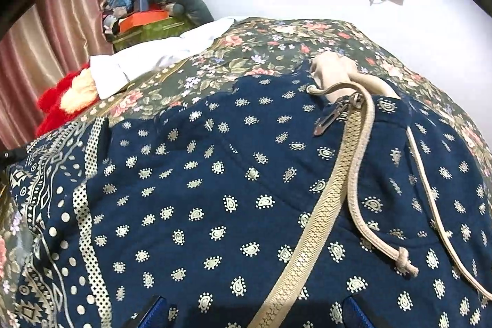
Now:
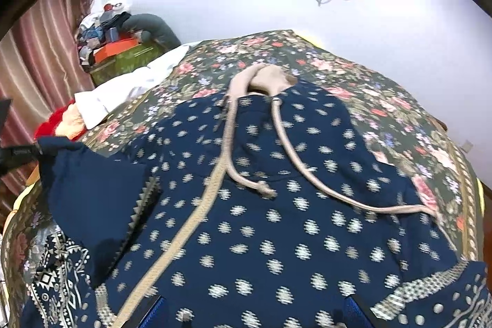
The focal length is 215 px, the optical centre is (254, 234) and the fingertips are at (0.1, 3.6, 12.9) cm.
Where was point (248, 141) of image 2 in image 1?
[387, 172]
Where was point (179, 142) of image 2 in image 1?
[245, 132]
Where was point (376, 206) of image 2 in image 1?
out of view
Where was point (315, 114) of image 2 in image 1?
[443, 148]
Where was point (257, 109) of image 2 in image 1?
[401, 123]
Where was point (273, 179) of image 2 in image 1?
[411, 244]
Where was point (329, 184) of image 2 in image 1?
[463, 261]
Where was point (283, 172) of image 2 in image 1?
[422, 233]
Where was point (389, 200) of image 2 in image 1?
out of view
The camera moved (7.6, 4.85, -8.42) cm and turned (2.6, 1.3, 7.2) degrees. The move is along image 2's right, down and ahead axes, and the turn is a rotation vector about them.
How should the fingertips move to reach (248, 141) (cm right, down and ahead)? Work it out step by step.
Same point in image 1: (387, 172)
Lens distortion: too large to triangulate
Depth by eye: about 19.2 cm
Right of the camera: about -0.6 cm
Down from the camera: about -8.9 cm
From the fingertips = (right, down, depth) - fingertips = (-0.6, -8.9, 19.2) - (0.1, 3.6, 12.9) = (-0.7, -12.5, 6.3) cm
Between the fingers? no
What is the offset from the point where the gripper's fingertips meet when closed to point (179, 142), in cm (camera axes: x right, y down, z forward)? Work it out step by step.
Same point in image 1: (245, 132)
Lens distortion: too large to triangulate
Depth by eye: about 24.4 cm
Right of the camera: about -9.6 cm
Down from the camera: about -11.8 cm
From the fingertips = (right, down, depth) - fingertips = (-9.6, -11.8, 24.4) - (0.1, 3.6, 12.9) = (-9.7, -15.4, 11.5) cm
Between the fingers? no
